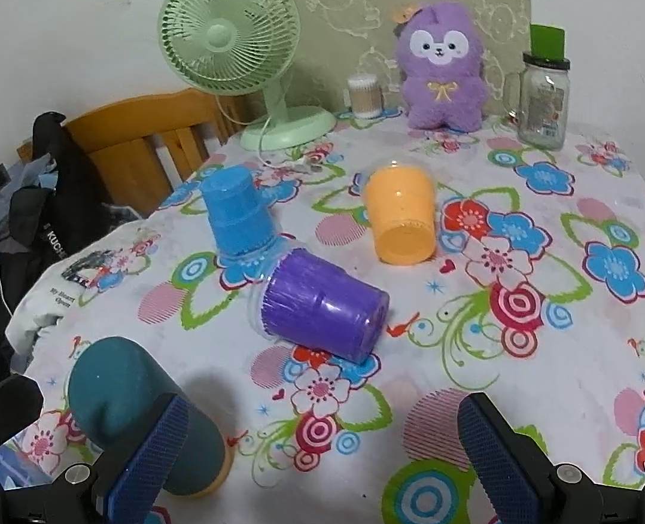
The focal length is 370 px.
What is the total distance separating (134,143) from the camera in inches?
33.08

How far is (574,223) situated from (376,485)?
0.333m

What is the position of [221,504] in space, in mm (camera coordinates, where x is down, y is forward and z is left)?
(154, 192, 66)

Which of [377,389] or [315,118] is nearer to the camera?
[377,389]

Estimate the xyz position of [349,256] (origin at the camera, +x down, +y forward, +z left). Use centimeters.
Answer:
(-0.5, 35.2, -2.6)

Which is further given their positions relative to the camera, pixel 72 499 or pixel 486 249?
pixel 486 249

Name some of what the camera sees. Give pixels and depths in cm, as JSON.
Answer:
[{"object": "orange cup", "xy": [399, 221], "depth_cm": 29.6}, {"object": "blue cup", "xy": [239, 219], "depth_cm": 35.6}, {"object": "teal cup", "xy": [127, 396], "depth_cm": 14.5}, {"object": "purple cup", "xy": [325, 308], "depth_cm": 23.4}]

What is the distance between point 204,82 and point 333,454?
1.755 ft

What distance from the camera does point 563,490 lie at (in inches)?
2.27

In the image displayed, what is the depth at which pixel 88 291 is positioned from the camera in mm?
397

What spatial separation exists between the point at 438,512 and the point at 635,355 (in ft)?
0.655

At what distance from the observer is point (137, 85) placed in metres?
0.755

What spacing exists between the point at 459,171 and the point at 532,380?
0.298 metres

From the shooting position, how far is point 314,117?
2.044ft

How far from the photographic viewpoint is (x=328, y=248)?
0.366 metres

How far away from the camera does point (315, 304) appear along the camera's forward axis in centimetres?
23.6

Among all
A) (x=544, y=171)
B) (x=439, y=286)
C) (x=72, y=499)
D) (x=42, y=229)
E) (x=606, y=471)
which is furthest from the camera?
(x=42, y=229)

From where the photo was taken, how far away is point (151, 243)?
44.3 centimetres
